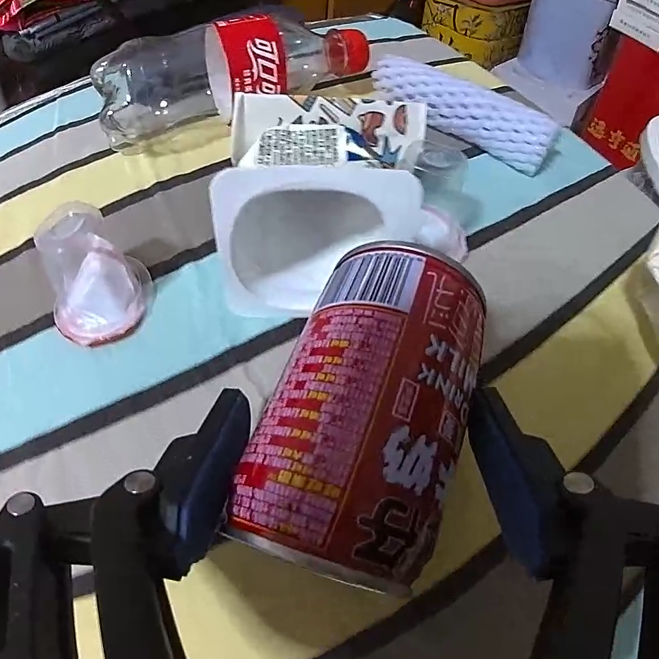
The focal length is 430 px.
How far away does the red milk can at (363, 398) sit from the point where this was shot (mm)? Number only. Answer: 89
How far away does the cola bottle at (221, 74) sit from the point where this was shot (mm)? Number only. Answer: 189
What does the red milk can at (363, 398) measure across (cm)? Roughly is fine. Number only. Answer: 5
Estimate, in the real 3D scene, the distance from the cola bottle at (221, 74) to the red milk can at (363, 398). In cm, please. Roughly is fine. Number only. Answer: 18
